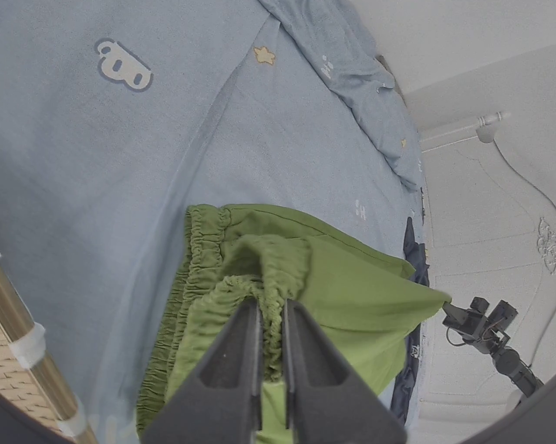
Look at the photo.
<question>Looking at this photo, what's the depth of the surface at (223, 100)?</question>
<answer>about 19.3 cm</answer>
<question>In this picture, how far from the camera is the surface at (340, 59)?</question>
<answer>about 36.6 cm</answer>
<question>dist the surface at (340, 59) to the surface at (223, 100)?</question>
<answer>about 32.2 cm</answer>
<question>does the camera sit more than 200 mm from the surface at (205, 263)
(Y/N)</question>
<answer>N</answer>
